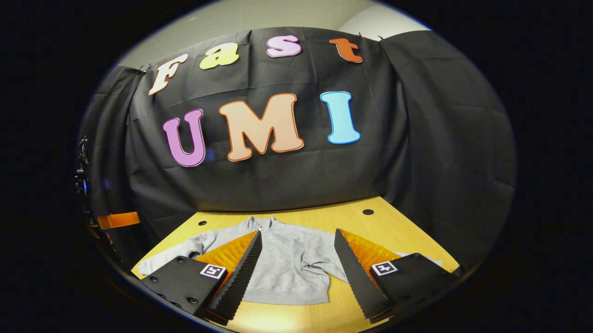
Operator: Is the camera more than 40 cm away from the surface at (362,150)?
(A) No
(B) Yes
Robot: B
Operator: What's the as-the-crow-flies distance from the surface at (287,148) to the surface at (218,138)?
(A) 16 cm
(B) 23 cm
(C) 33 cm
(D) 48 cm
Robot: C
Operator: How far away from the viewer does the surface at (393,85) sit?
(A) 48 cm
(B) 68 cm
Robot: B
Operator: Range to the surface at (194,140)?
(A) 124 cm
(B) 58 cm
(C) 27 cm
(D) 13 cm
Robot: B
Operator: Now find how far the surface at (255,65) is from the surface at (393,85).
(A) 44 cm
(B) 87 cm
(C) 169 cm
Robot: B
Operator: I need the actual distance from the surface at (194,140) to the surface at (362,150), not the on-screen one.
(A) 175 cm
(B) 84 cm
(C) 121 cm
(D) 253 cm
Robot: B
